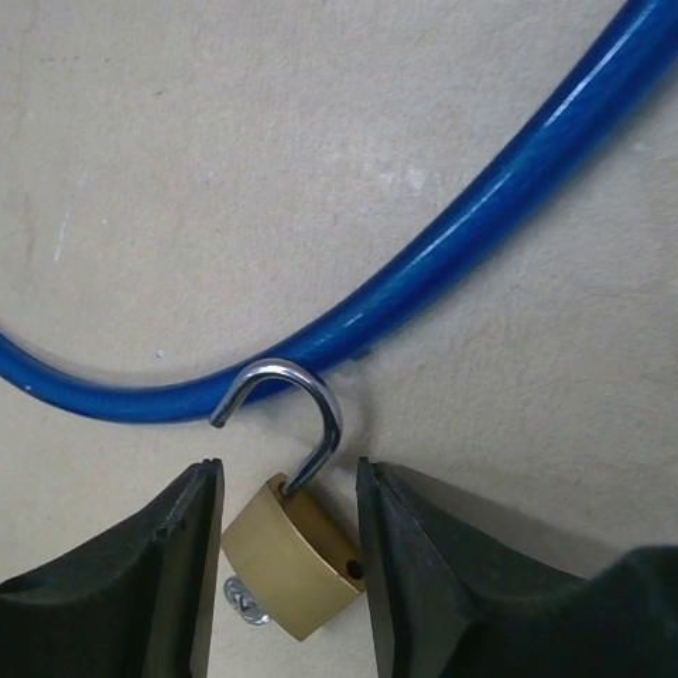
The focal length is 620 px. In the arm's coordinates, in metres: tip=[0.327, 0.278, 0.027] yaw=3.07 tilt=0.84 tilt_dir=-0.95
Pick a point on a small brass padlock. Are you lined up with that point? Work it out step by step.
Small brass padlock: pixel (290, 558)
Going straight down, the gripper lands at: (312, 445)
Error right in the image ≈ -0.002 m
Error up in the image ≈ -0.029 m
Image right, in the arm's axes = (cos(yaw), sin(yaw)) = (cos(3.07), sin(3.07)) = (-0.997, 0.072)
Image up, in the arm's axes = (-sin(yaw), cos(yaw)) = (-0.072, -0.997)
Move = error right × image right + error up × image up = -0.002 × (-0.997, 0.072) + (-0.029) × (-0.072, -0.997) = (0.004, 0.029) m
Target = tip + move = (0.327, 0.278) + (0.004, 0.029) = (0.331, 0.307) m
Length of the move = √(0.004² + 0.029²) = 0.029 m
Lined up (within 0.02 m)? 0.029 ≥ 0.02, so no
